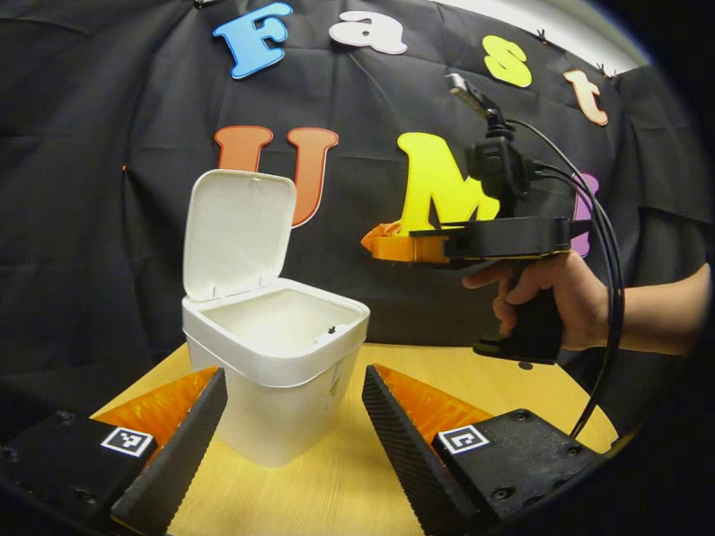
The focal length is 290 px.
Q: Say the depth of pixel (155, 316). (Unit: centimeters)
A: 67.6
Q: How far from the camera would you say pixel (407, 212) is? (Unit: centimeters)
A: 67.4
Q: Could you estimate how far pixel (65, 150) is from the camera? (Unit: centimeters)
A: 35.3
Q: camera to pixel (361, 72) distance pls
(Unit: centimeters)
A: 59.8
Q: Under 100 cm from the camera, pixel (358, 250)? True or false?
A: True.
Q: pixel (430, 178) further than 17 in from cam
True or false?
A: True.
